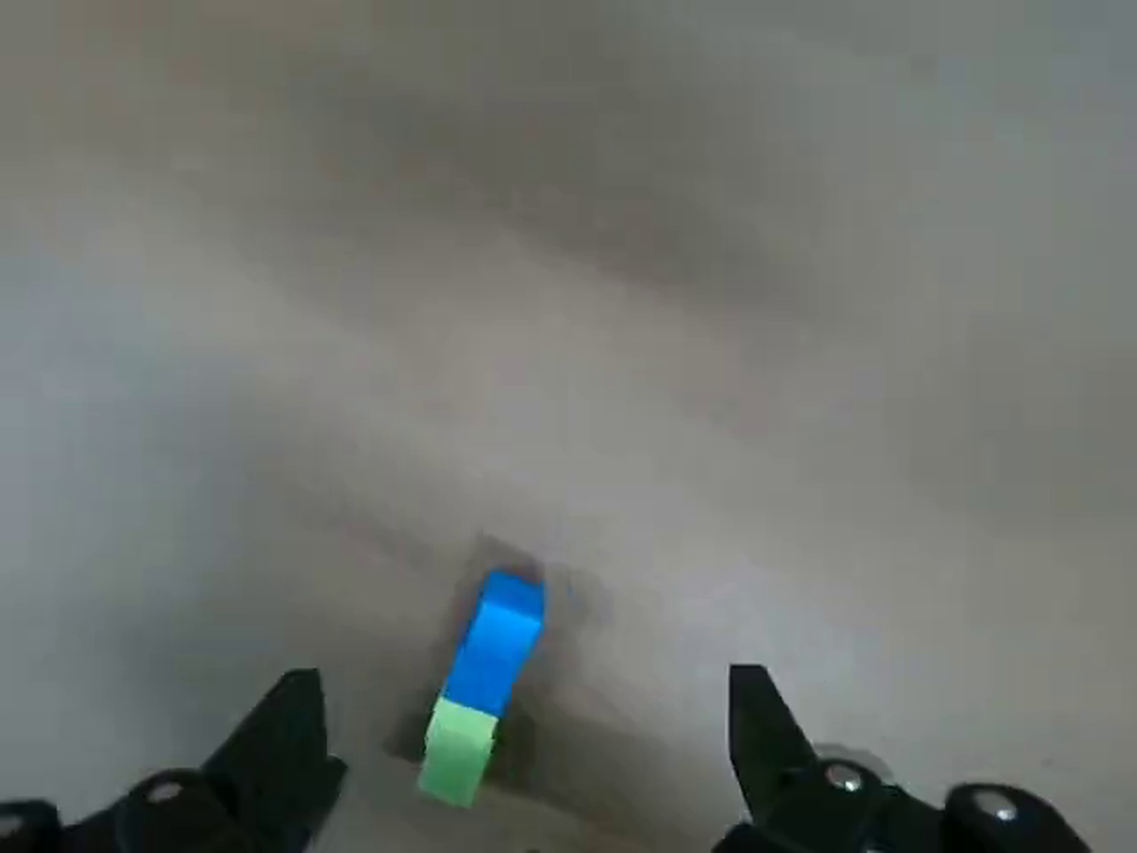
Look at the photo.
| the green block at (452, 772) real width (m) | 0.018 |
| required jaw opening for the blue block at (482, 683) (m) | 0.020 |
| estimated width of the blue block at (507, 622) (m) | 0.019 |
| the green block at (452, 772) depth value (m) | 0.215 |
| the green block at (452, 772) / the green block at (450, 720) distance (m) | 0.019 |
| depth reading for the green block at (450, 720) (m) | 0.210 |
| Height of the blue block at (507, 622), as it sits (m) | 0.024 |
